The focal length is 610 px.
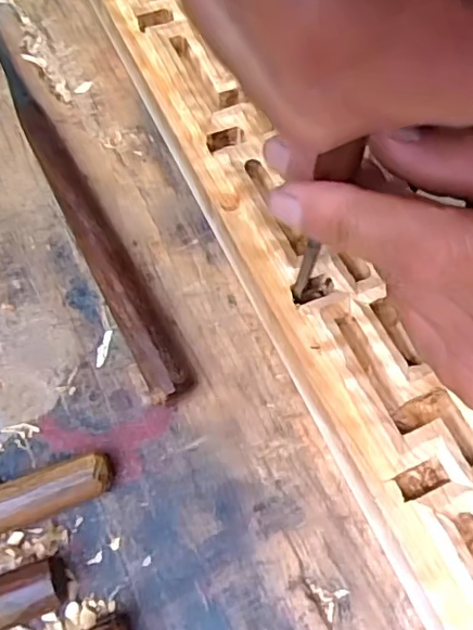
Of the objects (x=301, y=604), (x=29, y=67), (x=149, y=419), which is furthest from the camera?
(x=29, y=67)

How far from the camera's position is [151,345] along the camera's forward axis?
24.4 centimetres

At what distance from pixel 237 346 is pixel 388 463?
7.9cm

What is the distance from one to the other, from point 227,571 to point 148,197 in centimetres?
16.7

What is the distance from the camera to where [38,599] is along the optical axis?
0.21m

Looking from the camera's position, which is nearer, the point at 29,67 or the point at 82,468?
the point at 82,468

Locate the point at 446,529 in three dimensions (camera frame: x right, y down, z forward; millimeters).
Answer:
(71, 73, 213)

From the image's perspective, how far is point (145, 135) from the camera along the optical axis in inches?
12.01

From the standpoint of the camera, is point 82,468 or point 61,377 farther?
point 61,377

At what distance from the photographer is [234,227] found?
260mm

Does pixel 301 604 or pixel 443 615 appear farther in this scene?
pixel 301 604

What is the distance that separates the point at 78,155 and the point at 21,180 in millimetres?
30

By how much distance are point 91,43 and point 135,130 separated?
65 mm

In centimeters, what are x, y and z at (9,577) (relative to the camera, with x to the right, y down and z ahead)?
(-7.8, 9.0, 21.7)

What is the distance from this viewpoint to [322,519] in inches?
9.47

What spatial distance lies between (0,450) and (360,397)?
143mm

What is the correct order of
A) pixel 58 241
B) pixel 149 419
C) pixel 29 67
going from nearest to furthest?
pixel 149 419, pixel 58 241, pixel 29 67

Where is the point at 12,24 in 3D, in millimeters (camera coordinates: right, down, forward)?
(-124, -161, 330)

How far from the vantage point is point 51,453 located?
24.7 centimetres

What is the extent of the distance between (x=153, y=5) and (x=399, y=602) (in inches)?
11.37

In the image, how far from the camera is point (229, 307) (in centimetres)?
27.2

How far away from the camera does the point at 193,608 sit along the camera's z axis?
0.23 metres

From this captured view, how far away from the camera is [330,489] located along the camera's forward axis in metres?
0.24
